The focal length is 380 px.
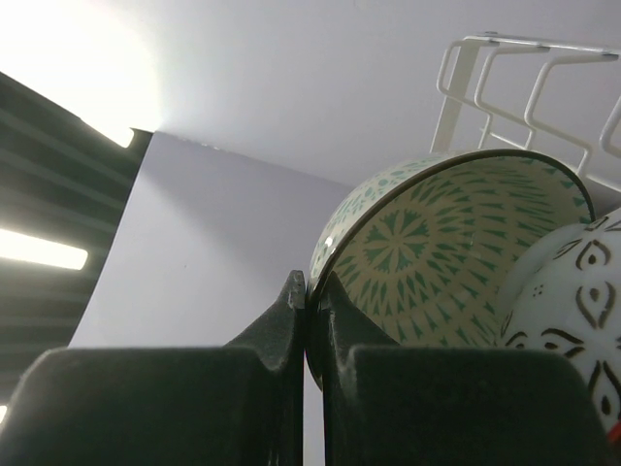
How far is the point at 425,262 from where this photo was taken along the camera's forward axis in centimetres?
18.0

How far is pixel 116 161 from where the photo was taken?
225.6cm

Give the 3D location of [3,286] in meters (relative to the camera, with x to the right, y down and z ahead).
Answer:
(-1.579, 0.244, 1.892)

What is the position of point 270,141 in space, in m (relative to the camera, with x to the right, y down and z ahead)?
(-0.087, -0.180, 0.709)

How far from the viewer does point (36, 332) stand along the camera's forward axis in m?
2.156

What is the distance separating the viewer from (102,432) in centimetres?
3.1

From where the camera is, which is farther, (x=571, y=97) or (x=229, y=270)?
(x=229, y=270)

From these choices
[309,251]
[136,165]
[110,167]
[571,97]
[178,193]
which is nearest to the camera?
[571,97]

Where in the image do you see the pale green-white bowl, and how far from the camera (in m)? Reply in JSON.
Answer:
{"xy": [437, 244], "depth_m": 0.177}

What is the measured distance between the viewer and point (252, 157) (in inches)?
33.63

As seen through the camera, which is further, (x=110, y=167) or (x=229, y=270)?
(x=110, y=167)

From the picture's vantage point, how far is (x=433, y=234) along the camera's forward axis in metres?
0.174

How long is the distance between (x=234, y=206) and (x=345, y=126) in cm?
40.8

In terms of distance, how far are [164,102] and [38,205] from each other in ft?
5.368

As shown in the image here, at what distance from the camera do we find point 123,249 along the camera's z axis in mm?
941

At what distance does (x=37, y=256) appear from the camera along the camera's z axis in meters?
1.964

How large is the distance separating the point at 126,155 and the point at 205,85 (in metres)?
2.027

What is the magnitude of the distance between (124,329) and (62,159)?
147.5 centimetres
